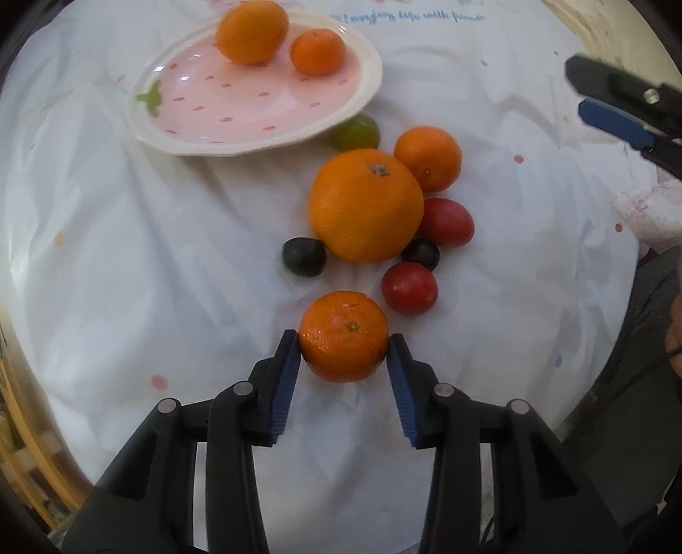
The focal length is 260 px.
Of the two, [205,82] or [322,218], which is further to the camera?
[205,82]

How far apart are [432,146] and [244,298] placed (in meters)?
0.141

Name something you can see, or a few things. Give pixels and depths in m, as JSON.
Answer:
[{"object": "small mandarin", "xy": [344, 336], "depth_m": 0.104}, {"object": "cloth", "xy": [127, 256], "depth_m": 0.115}]

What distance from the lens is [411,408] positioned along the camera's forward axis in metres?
0.072

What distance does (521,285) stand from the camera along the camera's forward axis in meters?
0.154

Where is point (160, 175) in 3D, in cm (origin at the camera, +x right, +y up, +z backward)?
(-11.6, 6.2, -12.9)

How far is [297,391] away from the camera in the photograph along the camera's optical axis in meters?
0.133

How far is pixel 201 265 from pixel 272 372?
0.262ft

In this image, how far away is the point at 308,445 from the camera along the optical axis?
12.2 centimetres

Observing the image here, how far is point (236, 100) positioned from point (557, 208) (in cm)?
28.7

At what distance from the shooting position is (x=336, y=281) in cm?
14.8

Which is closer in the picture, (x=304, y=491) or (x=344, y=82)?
(x=304, y=491)

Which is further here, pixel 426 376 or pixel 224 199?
pixel 224 199

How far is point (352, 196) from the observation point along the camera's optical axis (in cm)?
11.8

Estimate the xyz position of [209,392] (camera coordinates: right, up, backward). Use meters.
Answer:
(-0.073, -0.065, -0.120)

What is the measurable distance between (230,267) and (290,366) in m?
0.070

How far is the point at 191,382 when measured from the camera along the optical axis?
0.386ft

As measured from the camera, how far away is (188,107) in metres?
0.146
